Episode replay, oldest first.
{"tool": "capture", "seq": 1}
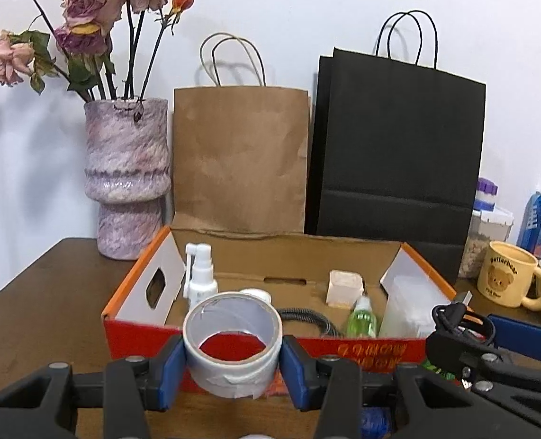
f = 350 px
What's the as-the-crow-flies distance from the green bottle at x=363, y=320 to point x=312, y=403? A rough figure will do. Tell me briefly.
About 0.27 m apart.

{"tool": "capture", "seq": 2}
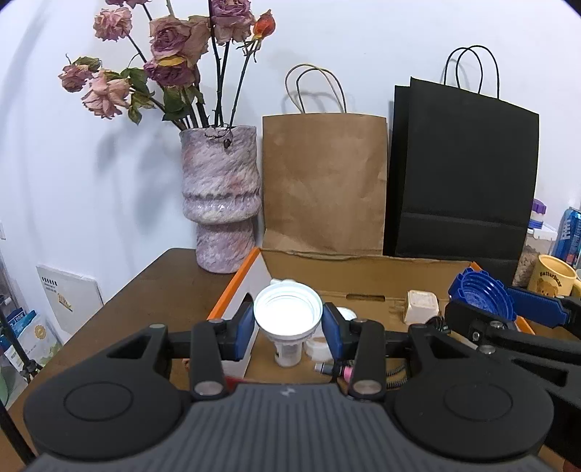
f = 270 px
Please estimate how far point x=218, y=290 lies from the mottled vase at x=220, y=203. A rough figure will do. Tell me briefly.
0.13 m or so.

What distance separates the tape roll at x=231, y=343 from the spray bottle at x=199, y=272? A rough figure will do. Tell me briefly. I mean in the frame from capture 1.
Just about 0.09 m.

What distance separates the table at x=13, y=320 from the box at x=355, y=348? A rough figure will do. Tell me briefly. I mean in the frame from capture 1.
Straight line: 0.37 m.

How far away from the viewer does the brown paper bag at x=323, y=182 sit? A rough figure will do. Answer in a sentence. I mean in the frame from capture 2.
It's roughly 0.42 m from the lens.

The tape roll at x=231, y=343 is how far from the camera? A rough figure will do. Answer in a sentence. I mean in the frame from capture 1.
It's about 0.25 m away.

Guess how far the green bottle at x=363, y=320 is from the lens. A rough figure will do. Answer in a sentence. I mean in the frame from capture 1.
The camera is 0.35 m from the green bottle at x=363, y=320.

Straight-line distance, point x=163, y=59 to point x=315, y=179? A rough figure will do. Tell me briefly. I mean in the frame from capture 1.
Close to 0.32 m.

